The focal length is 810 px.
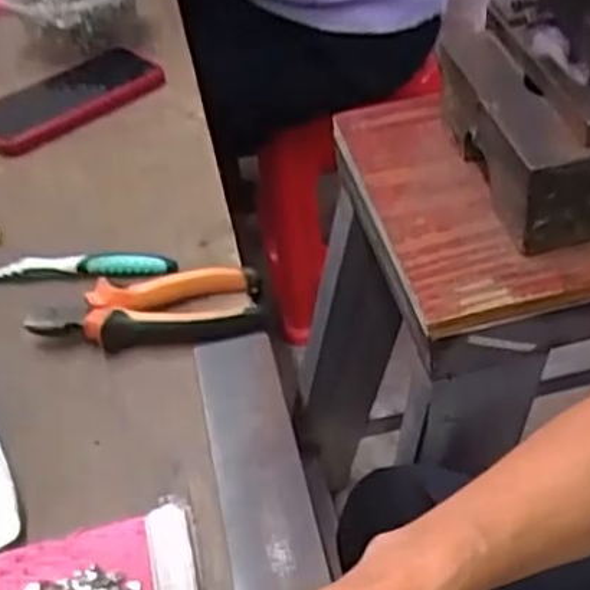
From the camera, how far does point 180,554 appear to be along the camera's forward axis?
0.418 m

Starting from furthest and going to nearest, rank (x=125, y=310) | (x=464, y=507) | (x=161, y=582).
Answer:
1. (x=125, y=310)
2. (x=161, y=582)
3. (x=464, y=507)

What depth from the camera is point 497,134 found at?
62.6 cm

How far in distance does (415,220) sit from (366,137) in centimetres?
13.6

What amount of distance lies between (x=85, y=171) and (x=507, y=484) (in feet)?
1.468

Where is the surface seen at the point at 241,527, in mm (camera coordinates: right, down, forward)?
(-29, 128, 440)

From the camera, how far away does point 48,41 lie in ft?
2.790

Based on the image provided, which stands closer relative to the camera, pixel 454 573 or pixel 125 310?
pixel 454 573

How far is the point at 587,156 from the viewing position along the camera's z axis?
0.580 metres

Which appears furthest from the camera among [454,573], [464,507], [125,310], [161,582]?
[125,310]

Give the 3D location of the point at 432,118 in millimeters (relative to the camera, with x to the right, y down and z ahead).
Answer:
(131, -163, 780)

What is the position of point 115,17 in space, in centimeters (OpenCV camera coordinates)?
(-16.9, -26.3, 86.2)

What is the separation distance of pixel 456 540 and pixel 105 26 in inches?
26.34

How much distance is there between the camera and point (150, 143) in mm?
729

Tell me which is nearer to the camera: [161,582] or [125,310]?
[161,582]

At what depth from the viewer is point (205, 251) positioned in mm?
635

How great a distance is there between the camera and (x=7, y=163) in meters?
0.750

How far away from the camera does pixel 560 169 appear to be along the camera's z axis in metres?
0.580

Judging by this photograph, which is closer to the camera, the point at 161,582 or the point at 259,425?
the point at 161,582

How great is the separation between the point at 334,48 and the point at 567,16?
70.6 centimetres

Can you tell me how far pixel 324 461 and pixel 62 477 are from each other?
2.291ft

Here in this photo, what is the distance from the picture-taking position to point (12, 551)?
44.1 cm

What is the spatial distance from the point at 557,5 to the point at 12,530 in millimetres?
505
